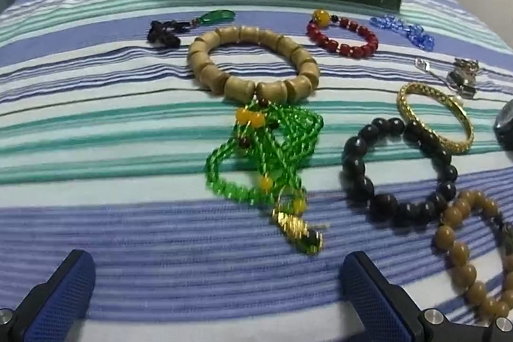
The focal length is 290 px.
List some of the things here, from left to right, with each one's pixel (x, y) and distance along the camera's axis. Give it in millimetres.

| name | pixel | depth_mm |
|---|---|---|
| green bead necklace | [276, 138] | 148 |
| gold bangle | [295, 90] | 159 |
| red bead bracelet | [321, 18] | 227 |
| black bead bracelet | [384, 207] | 116 |
| blue bead bracelet | [415, 33] | 237 |
| gold bangle | [457, 147] | 143 |

